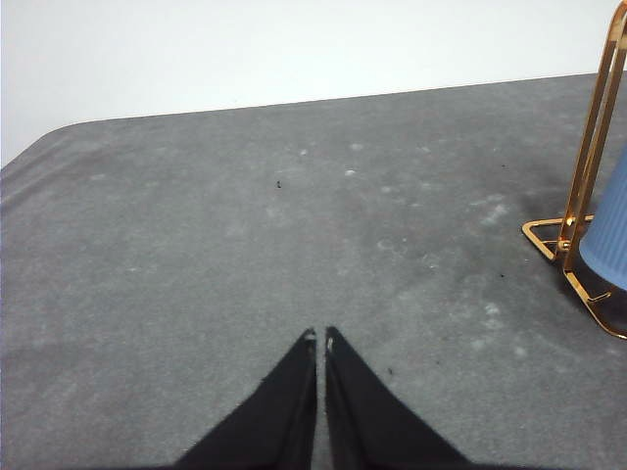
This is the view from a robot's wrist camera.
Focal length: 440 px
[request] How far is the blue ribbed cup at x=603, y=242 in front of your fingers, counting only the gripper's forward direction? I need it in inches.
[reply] 4.3 inches
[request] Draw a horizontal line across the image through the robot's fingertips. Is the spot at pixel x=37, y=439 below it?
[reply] yes
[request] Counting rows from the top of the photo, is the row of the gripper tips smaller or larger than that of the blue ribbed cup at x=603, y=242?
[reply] larger
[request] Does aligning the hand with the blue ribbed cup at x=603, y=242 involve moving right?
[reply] yes
